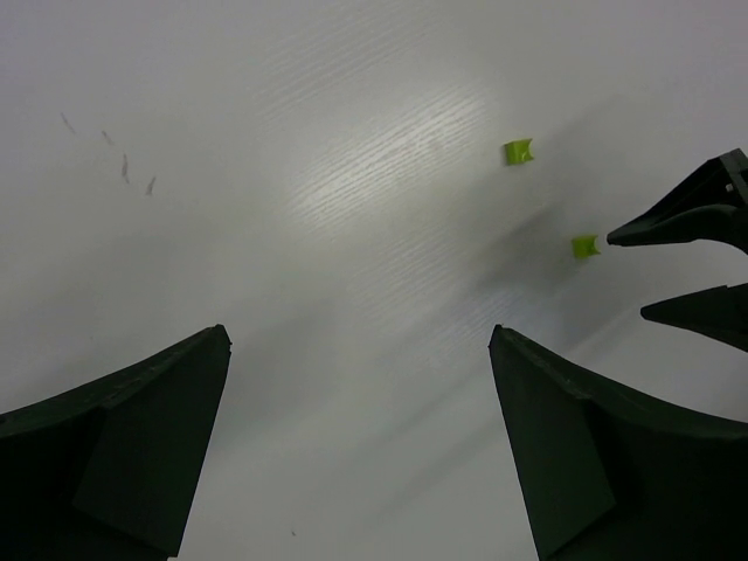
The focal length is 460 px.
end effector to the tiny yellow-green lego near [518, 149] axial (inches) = 8.2
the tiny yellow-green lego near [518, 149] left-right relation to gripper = right
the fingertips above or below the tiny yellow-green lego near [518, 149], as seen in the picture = below
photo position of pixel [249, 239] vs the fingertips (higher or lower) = higher
